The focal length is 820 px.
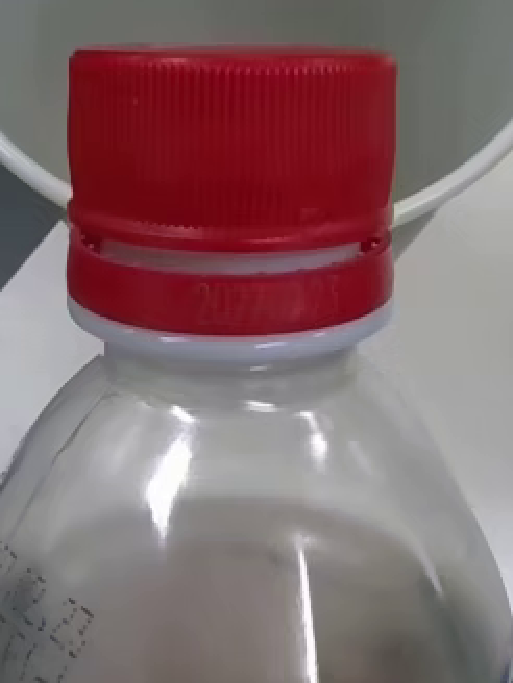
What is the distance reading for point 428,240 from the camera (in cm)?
47.6

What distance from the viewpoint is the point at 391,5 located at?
359 millimetres

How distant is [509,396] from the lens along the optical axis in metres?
0.451

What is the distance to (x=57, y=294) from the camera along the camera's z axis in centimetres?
45.4

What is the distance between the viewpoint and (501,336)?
46.1 centimetres

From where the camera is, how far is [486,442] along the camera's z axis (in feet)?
1.456

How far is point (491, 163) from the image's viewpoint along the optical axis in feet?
0.761

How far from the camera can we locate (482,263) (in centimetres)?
47.3
